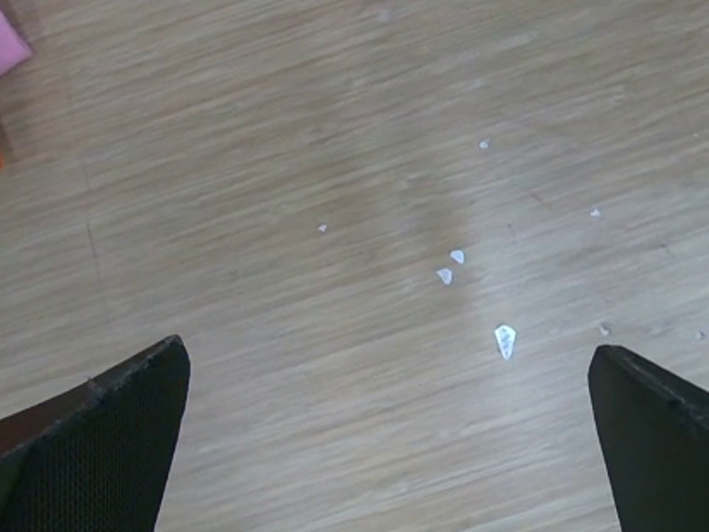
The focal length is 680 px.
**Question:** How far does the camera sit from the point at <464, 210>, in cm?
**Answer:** I'd say 30.3 centimeters.

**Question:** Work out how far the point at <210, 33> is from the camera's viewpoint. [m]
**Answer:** Roughly 0.301 meters.

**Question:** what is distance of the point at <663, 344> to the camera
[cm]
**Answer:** 30.4 centimeters.

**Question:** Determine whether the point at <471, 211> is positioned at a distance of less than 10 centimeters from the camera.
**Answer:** no

